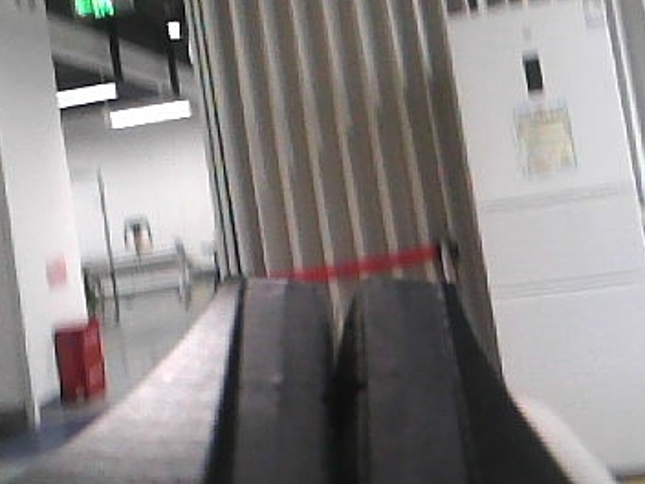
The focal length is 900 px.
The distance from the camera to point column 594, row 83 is 120.1 inches.
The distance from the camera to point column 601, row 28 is 119.1 inches.
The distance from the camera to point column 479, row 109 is 123.3 inches.
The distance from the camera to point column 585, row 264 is 123.4 inches.
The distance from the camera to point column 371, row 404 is 3.5 inches.
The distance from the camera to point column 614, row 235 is 122.2 inches.
